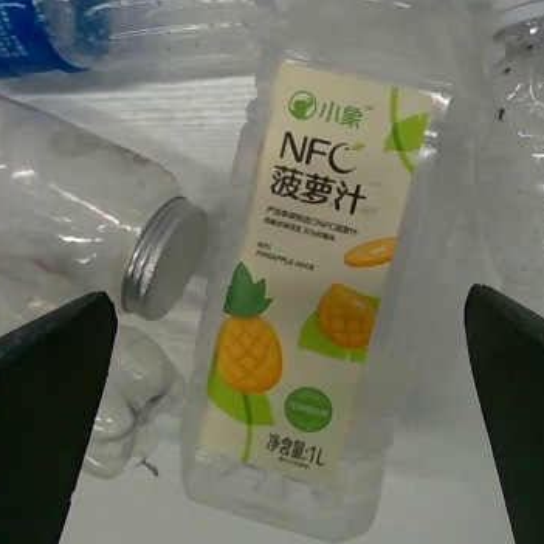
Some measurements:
Suppose someone exchanges the positions of the tall pineapple-label bottle at (338, 237) and the silver-capped bottle at (44, 206); where would the tall pineapple-label bottle at (338, 237) sit relative to the silver-capped bottle at (44, 206) in the photo, left or right? -> left
If the gripper drifted off the silver-capped bottle at (44, 206) and ended up over the tall pineapple-label bottle at (338, 237), which way did it drift, right or left? -> right
